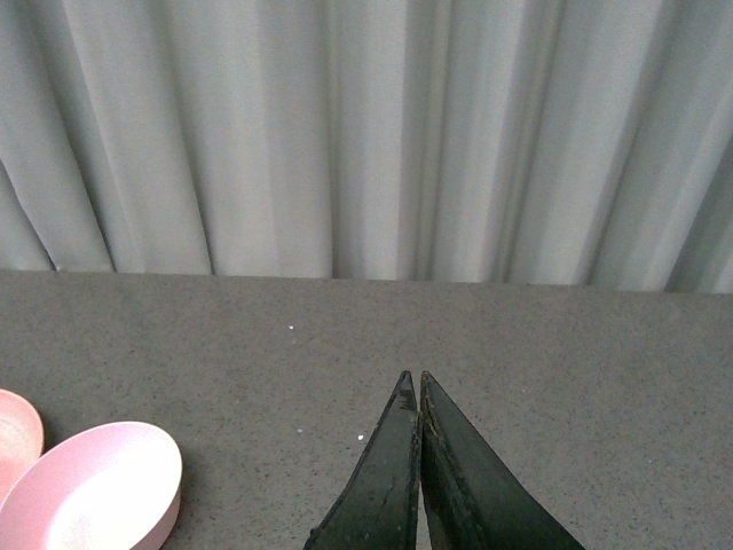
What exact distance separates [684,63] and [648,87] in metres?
0.043

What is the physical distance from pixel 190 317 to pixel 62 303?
7.23 inches

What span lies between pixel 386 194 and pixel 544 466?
36.2 cm

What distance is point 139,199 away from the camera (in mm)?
578

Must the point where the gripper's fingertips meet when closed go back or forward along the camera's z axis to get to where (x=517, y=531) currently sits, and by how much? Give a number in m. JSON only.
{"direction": "back", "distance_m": 0.041}

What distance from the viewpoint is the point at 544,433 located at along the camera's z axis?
16.95 inches

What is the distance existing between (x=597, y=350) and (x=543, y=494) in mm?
222

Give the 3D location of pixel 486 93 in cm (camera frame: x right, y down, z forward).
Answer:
(14.1, -22.2, 53.8)

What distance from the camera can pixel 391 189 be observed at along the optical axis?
1.930ft

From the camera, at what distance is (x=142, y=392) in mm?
469

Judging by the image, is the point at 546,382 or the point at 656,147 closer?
the point at 546,382

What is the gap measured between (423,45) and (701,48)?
31.2 cm

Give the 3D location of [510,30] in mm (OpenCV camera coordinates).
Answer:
(156, -273, 493)

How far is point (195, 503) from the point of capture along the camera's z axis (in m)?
0.367

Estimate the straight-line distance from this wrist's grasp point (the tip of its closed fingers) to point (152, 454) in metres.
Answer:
0.352

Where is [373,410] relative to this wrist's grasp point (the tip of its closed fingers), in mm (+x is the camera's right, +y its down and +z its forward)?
(-1, 106, 351)

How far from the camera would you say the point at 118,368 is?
1.639 ft

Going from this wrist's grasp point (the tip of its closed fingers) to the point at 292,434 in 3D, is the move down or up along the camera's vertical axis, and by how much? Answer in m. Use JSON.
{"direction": "down", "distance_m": 0.122}

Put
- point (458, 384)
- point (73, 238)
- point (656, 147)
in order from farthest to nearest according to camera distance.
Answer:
point (73, 238) > point (656, 147) > point (458, 384)

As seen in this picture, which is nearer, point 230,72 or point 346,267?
point 230,72

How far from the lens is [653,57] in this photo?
50.5 centimetres

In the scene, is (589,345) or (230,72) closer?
(230,72)

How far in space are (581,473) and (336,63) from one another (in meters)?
0.493

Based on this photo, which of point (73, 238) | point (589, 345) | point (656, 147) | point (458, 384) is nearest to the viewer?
point (458, 384)

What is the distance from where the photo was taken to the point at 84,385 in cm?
47.7

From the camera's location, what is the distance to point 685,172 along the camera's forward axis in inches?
22.19

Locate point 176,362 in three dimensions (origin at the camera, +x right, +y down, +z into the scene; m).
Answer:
(-0.212, 0.092, 0.507)
